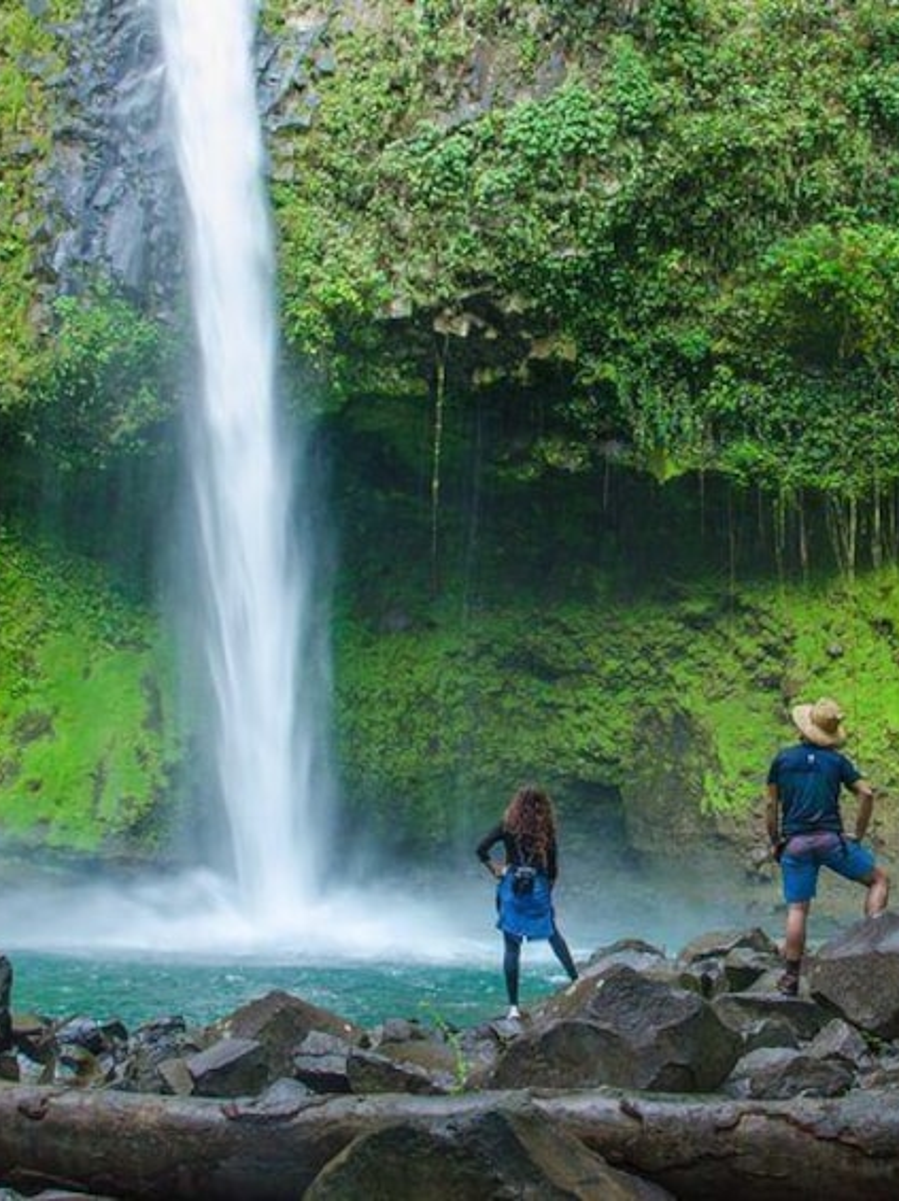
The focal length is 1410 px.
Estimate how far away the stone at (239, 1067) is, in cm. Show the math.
Opposite edges: (188, 1072), (280, 1062)
True span: about 31.5 cm
Apparent span = sqrt((280 - 188)^2 + (1072 - 1062)^2) = 93 px
Distance = focal length * true span / apparent span = 1410 * 31.5 / 93 = 477.6 cm
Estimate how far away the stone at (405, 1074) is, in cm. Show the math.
Opposite edges: (346, 1077), (449, 1080)
True span: about 32.9 cm
Apparent span = sqrt((449 - 346)^2 + (1080 - 1077)^2) = 103 px
Distance = focal length * true span / apparent span = 1410 * 32.9 / 103 = 450.4 cm
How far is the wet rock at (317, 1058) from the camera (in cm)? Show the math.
Opposite edges: (290, 1060), (349, 1060)
True span: about 19.4 cm
Apparent span = 349 - 290 = 59 px
Distance = focal length * true span / apparent span = 1410 * 19.4 / 59 = 463.6 cm
